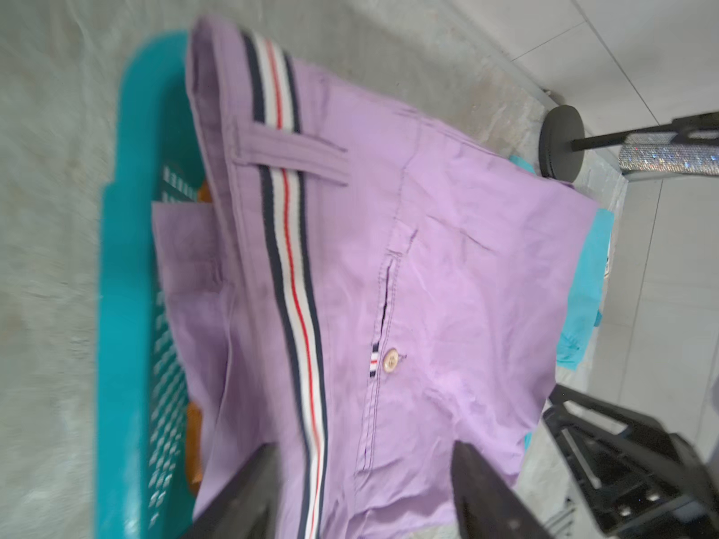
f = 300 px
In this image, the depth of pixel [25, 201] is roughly 7.1 inches.
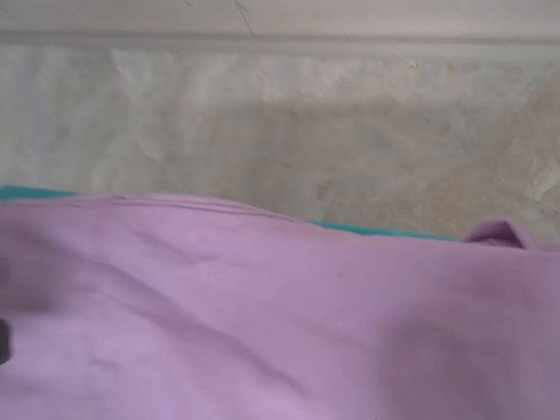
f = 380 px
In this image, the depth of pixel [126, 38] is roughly 17.3 inches.
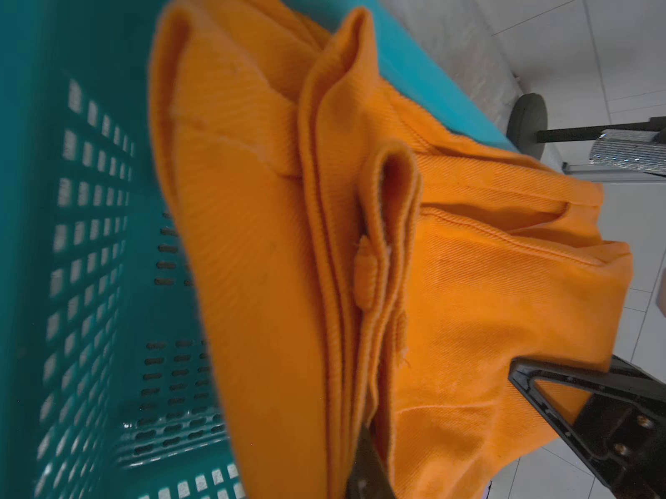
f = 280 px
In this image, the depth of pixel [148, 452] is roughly 6.6 inches.
